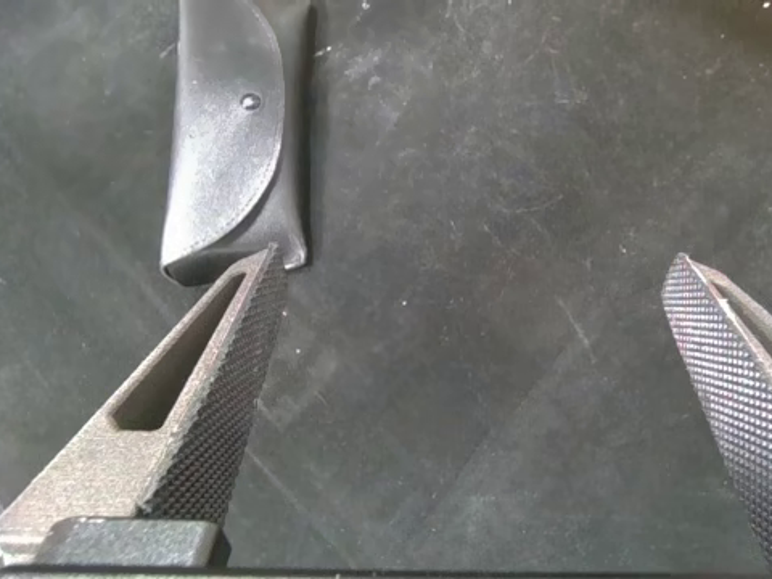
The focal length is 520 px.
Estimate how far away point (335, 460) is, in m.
0.254
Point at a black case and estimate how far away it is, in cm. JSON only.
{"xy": [230, 137], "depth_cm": 26.5}
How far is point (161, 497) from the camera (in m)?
0.076
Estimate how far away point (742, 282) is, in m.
0.229
